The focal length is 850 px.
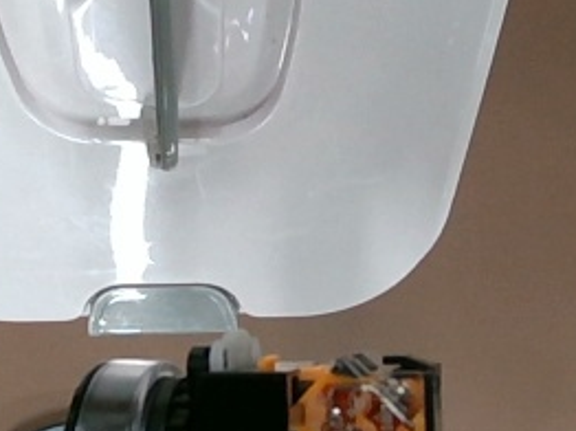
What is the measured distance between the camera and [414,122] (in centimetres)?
31.5

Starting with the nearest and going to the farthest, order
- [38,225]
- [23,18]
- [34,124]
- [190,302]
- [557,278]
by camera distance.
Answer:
[23,18] → [34,124] → [38,225] → [190,302] → [557,278]

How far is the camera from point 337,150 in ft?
1.052

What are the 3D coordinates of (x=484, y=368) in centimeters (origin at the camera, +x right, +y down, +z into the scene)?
(15.9, 12.3, 67.2)

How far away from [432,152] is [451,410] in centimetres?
43.8

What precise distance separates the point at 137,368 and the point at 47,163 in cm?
12.1

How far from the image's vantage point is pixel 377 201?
0.339m

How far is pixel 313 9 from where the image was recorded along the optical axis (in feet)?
0.925

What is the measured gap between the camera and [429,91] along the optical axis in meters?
0.307

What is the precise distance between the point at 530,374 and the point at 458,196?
0.221 metres

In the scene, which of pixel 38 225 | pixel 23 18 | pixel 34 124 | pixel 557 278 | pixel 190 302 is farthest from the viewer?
pixel 557 278

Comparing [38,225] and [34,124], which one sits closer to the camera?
[34,124]

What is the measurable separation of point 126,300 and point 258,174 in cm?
8.5

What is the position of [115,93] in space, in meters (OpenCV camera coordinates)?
(-0.059, -0.042, 0.299)

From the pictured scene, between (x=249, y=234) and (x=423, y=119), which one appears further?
(x=249, y=234)

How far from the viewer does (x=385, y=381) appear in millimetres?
189

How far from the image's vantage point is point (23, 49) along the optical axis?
285 millimetres

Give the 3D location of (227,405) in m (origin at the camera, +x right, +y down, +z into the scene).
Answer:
(-0.014, 0.044, 0.195)

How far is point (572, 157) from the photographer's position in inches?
20.88

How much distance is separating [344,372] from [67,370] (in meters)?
0.481

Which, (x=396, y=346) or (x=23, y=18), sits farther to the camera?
(x=396, y=346)

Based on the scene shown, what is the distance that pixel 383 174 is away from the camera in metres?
0.331

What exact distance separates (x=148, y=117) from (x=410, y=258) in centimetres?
12.7
